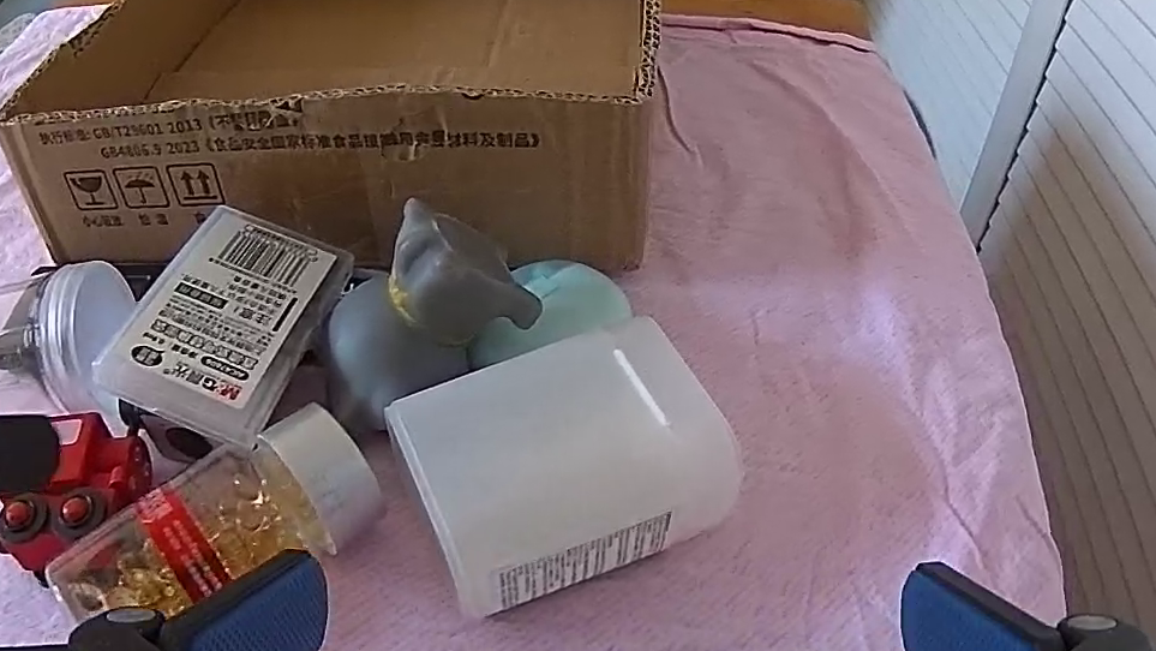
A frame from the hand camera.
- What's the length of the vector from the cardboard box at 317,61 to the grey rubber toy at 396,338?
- 229 mm
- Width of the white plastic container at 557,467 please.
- 81 mm
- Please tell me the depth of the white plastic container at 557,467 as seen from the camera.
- 230 mm
